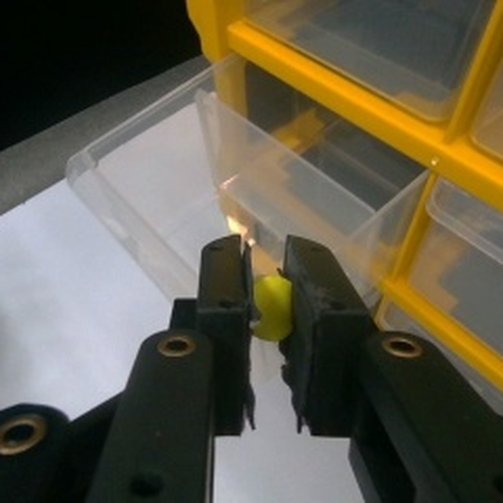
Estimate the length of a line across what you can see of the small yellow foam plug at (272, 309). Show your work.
Real size ≈ 1.4 cm
Edge pixels: (272, 275), (272, 340)
Size in the image = 340 - 275 = 65 px
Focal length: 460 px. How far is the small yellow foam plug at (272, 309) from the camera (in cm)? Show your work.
Distance = focal length * real size / size in the image = 460 * 1.4 / 65 = 9.9 cm
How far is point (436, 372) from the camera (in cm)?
6.4
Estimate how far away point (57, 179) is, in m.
1.249
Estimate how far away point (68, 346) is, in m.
0.375
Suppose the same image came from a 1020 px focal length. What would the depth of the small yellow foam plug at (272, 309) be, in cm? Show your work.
Distance = focal length * real size / size in the image = 1020 * 1.4 / 65 = 22.0 cm
